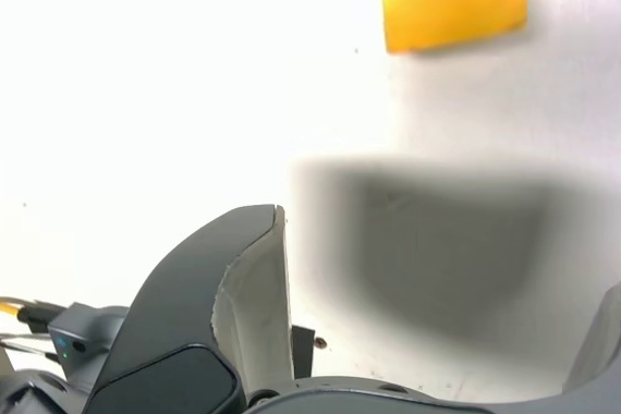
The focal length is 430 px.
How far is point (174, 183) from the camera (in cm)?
24.2
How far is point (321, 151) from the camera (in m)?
0.205
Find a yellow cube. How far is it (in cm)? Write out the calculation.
Position in the image: (457, 15)
Edge pixels: (382, 20), (526, 20)
Span in pixels = 526 − 382 = 144 px
Physical span ≈ 4.1 cm
Depth = focal length × physical span / span in pixels = 430 × 4.1 / 144 = 12.2 cm
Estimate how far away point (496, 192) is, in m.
0.189
